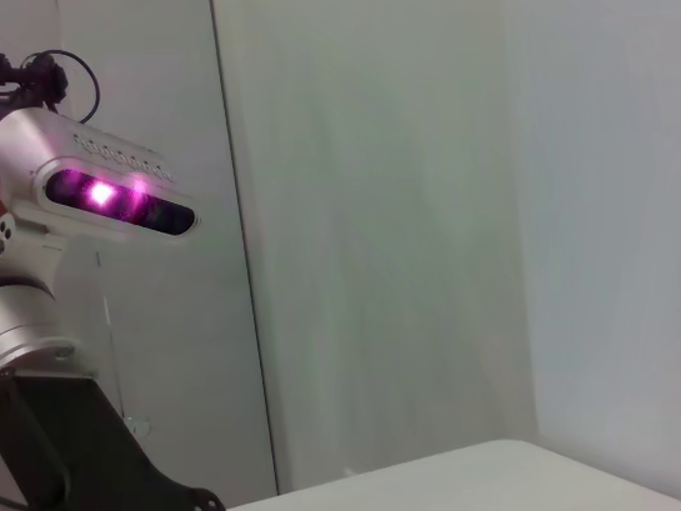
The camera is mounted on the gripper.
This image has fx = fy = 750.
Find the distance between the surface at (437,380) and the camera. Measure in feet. ~4.0 feet.
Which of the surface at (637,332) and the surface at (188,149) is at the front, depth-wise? The surface at (637,332).
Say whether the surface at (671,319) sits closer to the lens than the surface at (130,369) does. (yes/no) Yes.
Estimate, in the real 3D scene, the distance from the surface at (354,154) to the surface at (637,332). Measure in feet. ~2.7 feet.
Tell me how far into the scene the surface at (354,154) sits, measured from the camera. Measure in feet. ~4.5 feet.
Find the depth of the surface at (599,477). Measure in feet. ~2.1 feet.
